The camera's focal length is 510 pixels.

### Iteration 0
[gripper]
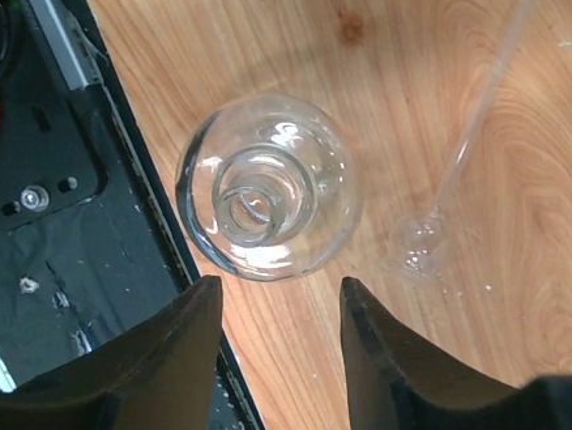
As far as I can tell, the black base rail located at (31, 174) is 26.4 centimeters from the camera.
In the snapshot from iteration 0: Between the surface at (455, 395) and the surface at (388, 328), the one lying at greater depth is the surface at (388, 328).
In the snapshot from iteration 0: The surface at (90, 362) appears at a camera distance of 8.5 centimeters.

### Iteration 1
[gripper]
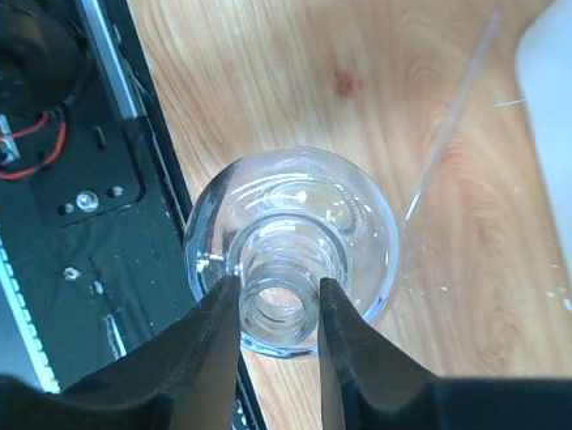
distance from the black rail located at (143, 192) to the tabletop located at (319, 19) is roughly 15.6 centimeters
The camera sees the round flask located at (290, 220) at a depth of 17.0 centimeters.

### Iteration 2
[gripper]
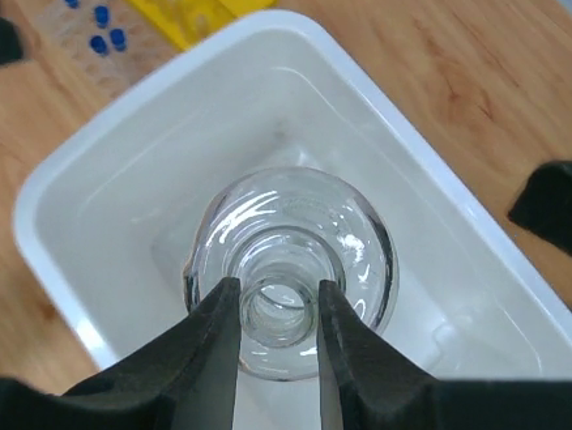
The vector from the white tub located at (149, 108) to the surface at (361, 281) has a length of 21.3 centimeters.
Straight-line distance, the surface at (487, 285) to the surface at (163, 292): 28.7 centimeters.

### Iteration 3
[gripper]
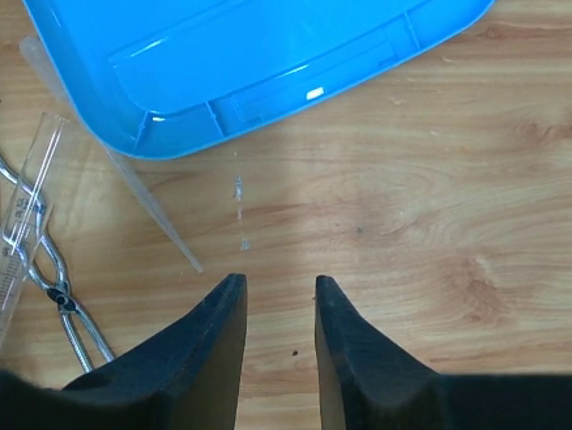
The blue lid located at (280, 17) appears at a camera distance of 27.1 centimeters.
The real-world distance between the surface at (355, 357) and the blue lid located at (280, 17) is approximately 22.6 centimeters.
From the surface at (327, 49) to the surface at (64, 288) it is 19.6 centimeters.
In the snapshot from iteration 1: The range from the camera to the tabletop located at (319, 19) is 31.3 centimeters.
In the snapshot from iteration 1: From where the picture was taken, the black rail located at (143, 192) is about 33.3 centimeters away.

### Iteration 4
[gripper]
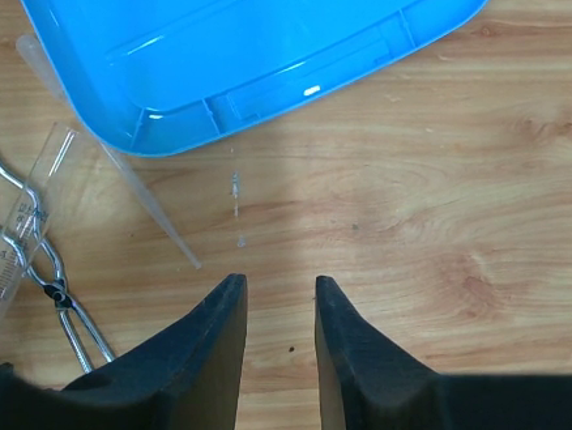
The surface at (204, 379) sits 8.4 centimeters from the camera.
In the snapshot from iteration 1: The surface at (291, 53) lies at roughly 31.7 centimeters from the camera.
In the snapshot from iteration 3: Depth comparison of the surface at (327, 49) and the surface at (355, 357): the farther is the surface at (327, 49).

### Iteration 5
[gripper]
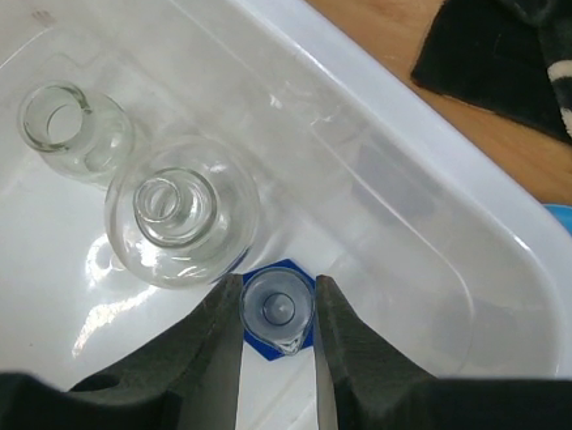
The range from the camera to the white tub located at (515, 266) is 13.1 centimeters.
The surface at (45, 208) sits 30.9 centimeters from the camera.
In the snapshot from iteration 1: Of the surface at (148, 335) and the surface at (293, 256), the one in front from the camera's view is the surface at (293, 256).
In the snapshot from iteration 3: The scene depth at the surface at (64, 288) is 28.8 centimeters.
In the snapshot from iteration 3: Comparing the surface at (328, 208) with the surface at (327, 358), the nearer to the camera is the surface at (327, 358).
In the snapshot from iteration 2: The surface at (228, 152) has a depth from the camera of 44.8 centimeters.
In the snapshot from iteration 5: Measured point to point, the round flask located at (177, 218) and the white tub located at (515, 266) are 15.0 centimeters apart.
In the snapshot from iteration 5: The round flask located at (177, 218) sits 23.3 centimeters from the camera.
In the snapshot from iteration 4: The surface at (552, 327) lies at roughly 29.1 centimeters from the camera.
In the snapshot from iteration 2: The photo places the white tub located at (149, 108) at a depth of 32.7 centimeters.
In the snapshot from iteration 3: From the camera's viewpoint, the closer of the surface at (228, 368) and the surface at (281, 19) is the surface at (228, 368).
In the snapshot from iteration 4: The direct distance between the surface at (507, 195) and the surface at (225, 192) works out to 16.1 centimeters.
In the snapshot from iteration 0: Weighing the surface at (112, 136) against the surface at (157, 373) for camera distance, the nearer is the surface at (157, 373).
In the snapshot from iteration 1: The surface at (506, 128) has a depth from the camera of 30.7 centimeters.
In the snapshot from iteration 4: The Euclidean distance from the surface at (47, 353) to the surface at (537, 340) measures 28.5 centimeters.
